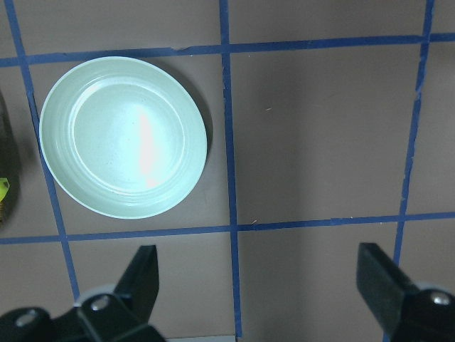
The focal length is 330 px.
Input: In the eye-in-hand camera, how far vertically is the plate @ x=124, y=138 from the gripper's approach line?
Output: Up by 23 millimetres.
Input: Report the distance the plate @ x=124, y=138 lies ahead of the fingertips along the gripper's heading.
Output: Around 268 millimetres.
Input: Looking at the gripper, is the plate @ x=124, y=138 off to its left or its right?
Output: Left.
